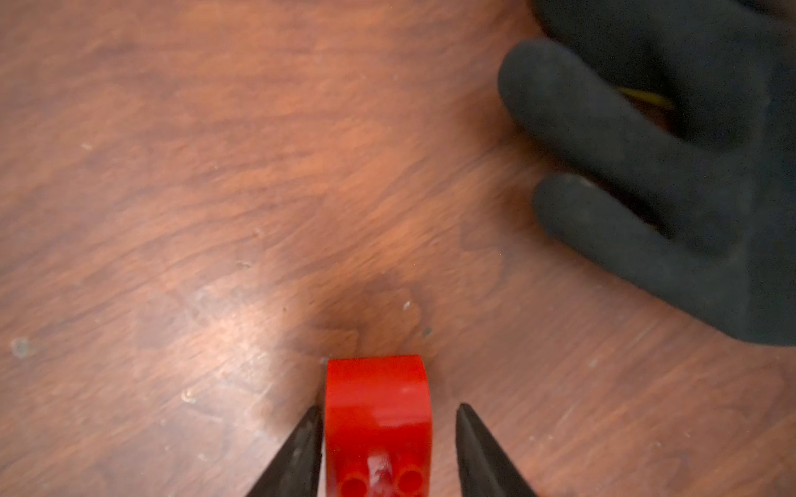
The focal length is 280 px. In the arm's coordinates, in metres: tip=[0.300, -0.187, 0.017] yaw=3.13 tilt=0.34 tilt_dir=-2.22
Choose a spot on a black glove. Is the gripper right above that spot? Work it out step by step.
Black glove: at (668, 172)
Spot straight below the gripper: (392, 413)
Gap right in the picture ~ 0.075 m
Gap up in the picture ~ 0.074 m
Picture right, in the arm's axes = (cos(yaw), sin(yaw)) = (cos(3.13), sin(3.13)) = (-1.000, 0.012)
Picture up, in the arm's axes = (-sin(yaw), cos(yaw)) = (-0.012, -1.000)
Move = gap right * picture right + gap up * picture up = 0.075 * (-1.000, 0.012) + 0.074 * (-0.012, -1.000) = (-0.076, -0.073) m
Target = tip + move = (0.300, -0.187) + (-0.076, -0.073) = (0.224, -0.260) m
Length of the move = sqrt((-0.076)**2 + (-0.073)**2) = 0.105 m
Lined up (within 0.02 m)? 0.105 >= 0.02, so no
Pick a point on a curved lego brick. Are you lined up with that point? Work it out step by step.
Curved lego brick: at (374, 388)
Spot straight below the gripper: (392, 413)
Gap right in the picture ~ -0.007 m
Gap up in the picture ~ 0.017 m
Picture right, in the arm's axes = (cos(yaw), sin(yaw)) = (cos(3.13), sin(3.13)) = (-1.000, 0.012)
Picture up, in the arm's axes = (-sin(yaw), cos(yaw)) = (-0.012, -1.000)
Move = gap right * picture right + gap up * picture up = -0.007 * (-1.000, 0.012) + 0.017 * (-0.012, -1.000) = (0.007, -0.017) m
Target = tip + move = (0.300, -0.187) + (0.007, -0.017) = (0.307, -0.204) m
Length of the move = sqrt(0.007**2 + (-0.017)**2) = 0.018 m
Lined up (within 0.02 m)? 0.018 < 0.02, so yes
